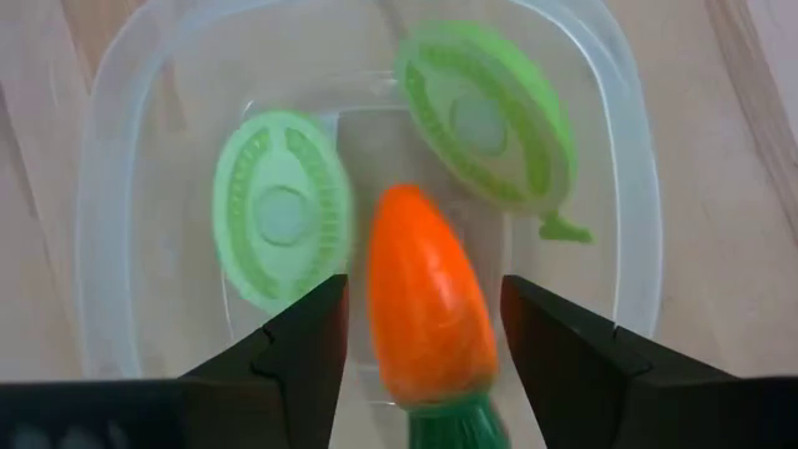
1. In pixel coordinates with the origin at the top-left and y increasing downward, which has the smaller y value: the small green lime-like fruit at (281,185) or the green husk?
the small green lime-like fruit
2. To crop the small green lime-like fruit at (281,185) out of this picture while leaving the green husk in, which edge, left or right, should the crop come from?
left
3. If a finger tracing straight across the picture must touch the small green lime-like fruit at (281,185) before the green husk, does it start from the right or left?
left
